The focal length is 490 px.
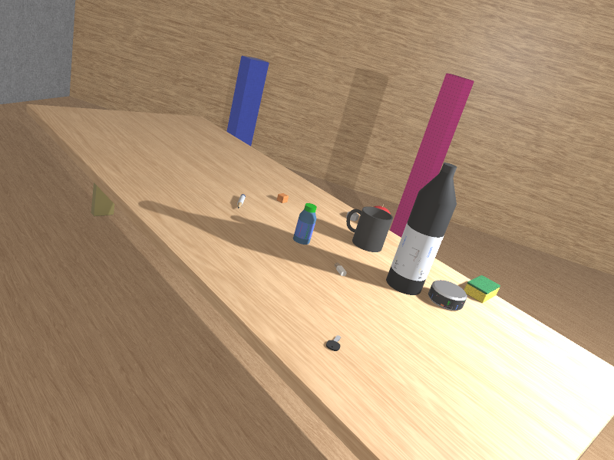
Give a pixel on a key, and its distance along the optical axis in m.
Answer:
(334, 343), 0.892 m

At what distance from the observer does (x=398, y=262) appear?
1.139 meters

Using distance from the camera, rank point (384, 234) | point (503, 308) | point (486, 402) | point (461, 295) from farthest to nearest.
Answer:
1. point (384, 234)
2. point (503, 308)
3. point (461, 295)
4. point (486, 402)

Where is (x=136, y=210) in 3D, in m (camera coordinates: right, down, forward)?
(-0.413, -0.047, 1.182)

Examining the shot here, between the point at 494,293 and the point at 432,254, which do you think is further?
the point at 494,293

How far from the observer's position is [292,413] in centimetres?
163.4

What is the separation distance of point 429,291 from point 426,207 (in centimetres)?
21.9

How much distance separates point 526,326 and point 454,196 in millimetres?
367

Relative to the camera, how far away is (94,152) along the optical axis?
1.459 meters

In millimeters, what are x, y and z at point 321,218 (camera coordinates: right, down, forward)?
(42, -35, 1447)

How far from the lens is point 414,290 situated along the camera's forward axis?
3.760 feet

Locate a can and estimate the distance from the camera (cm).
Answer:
[447, 295], 111.9 cm

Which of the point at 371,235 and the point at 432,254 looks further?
the point at 371,235

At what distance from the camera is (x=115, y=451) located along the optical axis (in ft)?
4.394

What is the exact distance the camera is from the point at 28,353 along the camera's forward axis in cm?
157.8

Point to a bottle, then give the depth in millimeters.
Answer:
[424,233], 1087 millimeters

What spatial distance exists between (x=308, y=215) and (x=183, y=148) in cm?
70.2

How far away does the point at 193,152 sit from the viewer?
1.702m

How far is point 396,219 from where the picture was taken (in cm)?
278.6

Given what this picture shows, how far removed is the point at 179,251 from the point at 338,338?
39.9 centimetres
